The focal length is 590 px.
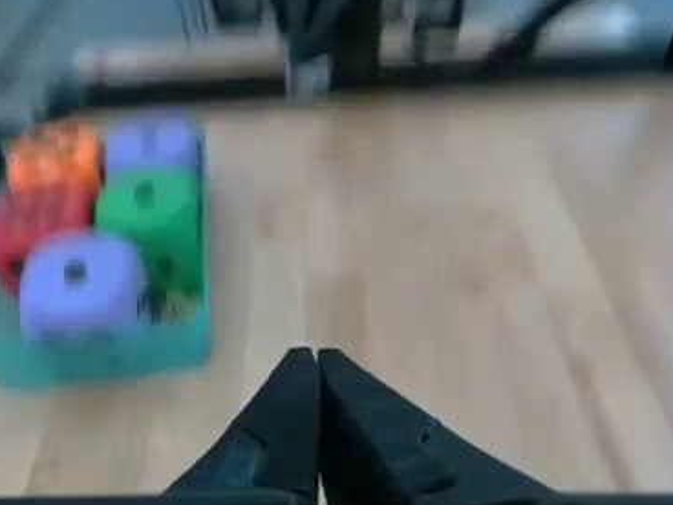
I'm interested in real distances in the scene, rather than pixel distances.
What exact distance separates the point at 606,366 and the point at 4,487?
1.335 feet

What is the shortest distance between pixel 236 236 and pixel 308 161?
0.121m

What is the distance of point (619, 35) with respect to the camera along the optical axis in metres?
0.716

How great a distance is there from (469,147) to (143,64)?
40.6 cm

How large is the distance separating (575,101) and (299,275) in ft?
1.198

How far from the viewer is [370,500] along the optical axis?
0.240 feet

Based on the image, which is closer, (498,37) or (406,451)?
(406,451)

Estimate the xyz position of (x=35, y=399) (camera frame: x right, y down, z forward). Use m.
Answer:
(-0.217, 0.106, 0.399)

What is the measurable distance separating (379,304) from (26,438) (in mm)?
272

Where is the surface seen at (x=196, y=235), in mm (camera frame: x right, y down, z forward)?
(-105, -13, 431)

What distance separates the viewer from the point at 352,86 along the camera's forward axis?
0.683 metres

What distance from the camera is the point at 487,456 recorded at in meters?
0.069

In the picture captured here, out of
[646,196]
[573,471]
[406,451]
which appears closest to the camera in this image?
[406,451]

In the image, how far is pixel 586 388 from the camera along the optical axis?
1.343 feet

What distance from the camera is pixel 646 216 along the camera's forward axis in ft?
1.733

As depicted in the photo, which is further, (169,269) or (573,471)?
(169,269)

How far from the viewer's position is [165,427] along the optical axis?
38.7 cm

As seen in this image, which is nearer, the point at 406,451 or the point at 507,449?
the point at 406,451

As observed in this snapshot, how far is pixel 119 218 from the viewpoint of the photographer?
415 millimetres

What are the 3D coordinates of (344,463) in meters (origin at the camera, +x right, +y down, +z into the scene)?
(0.001, 0.030, 0.084)

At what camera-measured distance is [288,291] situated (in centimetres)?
47.2

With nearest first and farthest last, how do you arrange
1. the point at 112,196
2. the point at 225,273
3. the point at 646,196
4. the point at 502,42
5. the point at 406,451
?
the point at 406,451 < the point at 112,196 < the point at 225,273 < the point at 646,196 < the point at 502,42

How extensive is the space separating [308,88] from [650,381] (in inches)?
17.60
